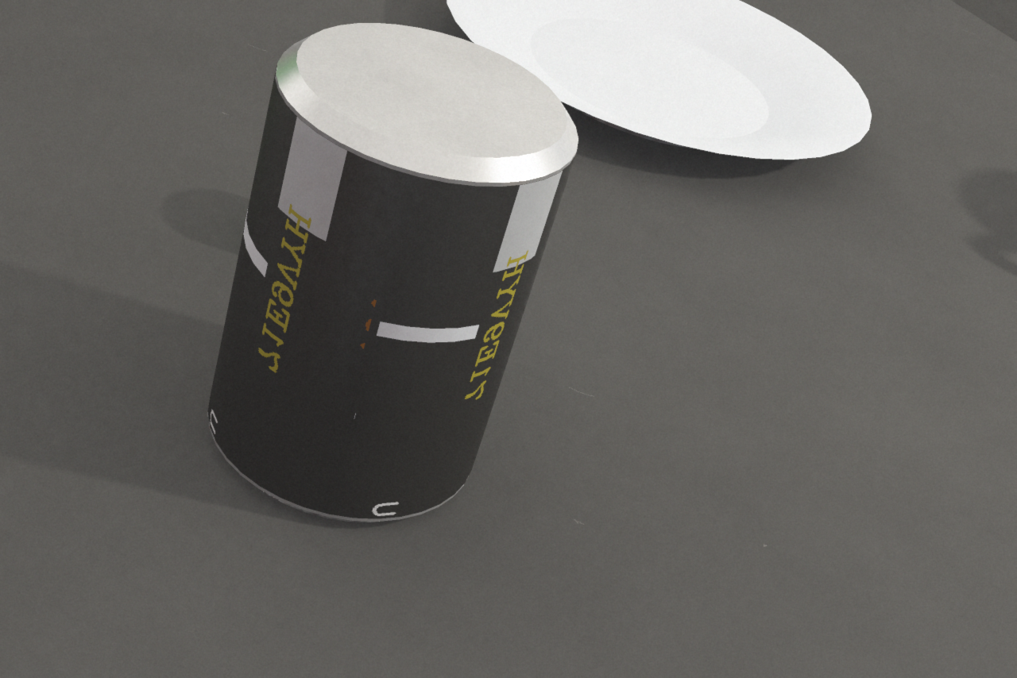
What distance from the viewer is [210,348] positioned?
441 millimetres

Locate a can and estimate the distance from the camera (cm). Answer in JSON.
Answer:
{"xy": [384, 267], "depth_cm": 34.8}

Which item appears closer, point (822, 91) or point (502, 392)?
point (502, 392)

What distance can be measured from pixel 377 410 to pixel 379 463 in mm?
17

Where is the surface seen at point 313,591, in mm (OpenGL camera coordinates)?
(-48, -61, -373)

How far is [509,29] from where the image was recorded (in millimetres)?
675

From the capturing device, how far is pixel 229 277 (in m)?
0.473

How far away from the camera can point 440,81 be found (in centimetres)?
36.7

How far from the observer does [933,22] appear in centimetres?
87.5

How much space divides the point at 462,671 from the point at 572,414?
0.386ft

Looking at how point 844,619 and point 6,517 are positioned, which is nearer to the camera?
point 6,517

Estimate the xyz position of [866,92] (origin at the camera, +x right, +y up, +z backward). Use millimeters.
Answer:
(176, 122, -754)

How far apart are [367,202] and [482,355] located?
5.5cm

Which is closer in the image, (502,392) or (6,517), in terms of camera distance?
(6,517)

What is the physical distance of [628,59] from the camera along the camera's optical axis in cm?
69.6

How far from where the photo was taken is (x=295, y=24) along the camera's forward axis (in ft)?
2.099

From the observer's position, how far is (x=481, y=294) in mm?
360

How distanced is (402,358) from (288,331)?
0.093 ft
